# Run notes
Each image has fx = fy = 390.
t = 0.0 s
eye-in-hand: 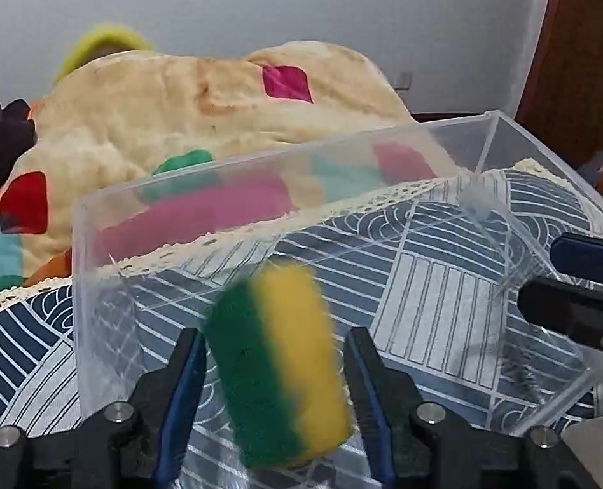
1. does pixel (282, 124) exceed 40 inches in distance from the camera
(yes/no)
No
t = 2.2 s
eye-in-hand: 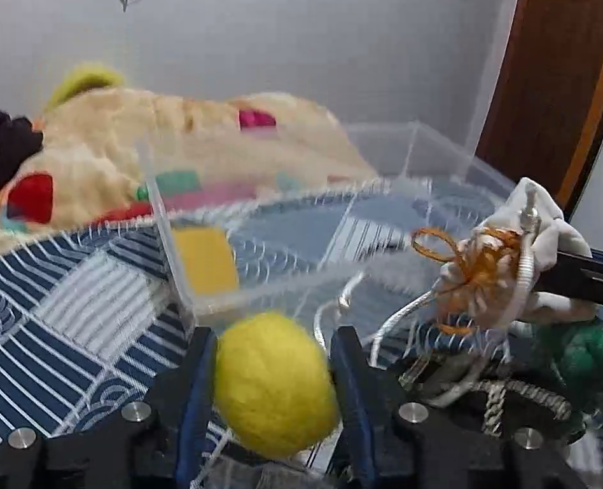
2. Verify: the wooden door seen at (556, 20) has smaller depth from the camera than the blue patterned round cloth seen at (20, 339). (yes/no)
No
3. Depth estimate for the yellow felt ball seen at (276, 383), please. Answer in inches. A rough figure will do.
About 4 inches
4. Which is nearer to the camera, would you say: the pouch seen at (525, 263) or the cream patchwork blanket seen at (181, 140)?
The pouch
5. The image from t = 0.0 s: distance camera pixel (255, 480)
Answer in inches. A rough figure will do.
About 6 inches
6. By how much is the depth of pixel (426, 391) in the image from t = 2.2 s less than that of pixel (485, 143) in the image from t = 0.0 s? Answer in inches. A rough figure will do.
3 inches
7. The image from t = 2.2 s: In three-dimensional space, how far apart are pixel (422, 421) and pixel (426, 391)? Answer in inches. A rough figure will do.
About 4 inches
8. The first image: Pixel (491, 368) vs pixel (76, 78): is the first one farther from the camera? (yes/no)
No
